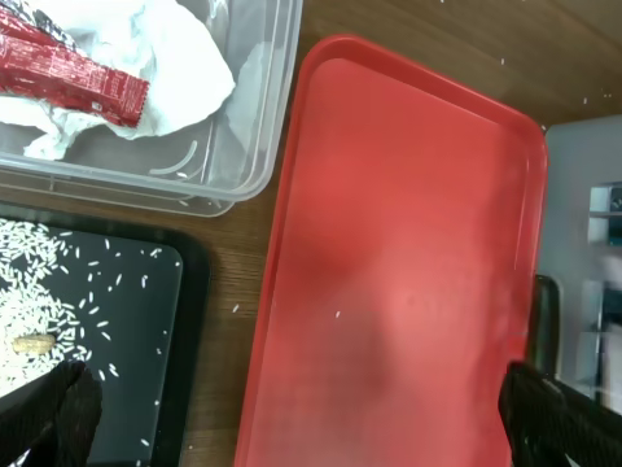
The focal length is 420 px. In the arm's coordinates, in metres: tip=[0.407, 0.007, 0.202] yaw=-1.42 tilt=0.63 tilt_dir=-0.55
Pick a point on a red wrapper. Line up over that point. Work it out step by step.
Red wrapper: pixel (16, 59)
Going straight down, the gripper lands at: (168, 286)
Error right in the image ≈ -0.082 m
Error up in the image ≈ 0.123 m
Image right, in the arm's axes = (cos(yaw), sin(yaw)) = (cos(-1.42), sin(-1.42)) = (0.150, -0.989)
Image up, in the arm's axes = (-sin(yaw), cos(yaw)) = (0.989, 0.150)
Move = error right * image right + error up * image up = -0.082 * (0.150, -0.989) + 0.123 * (0.989, 0.150) = (0.109, 0.100) m
Goal = tip + move = (0.407, 0.007) + (0.109, 0.100) = (0.516, 0.107) m
Length of the move = sqrt(0.109^2 + 0.100^2) = 0.148 m
Lined up before the move (within 0.02 m)? 0.148 >= 0.02, so no
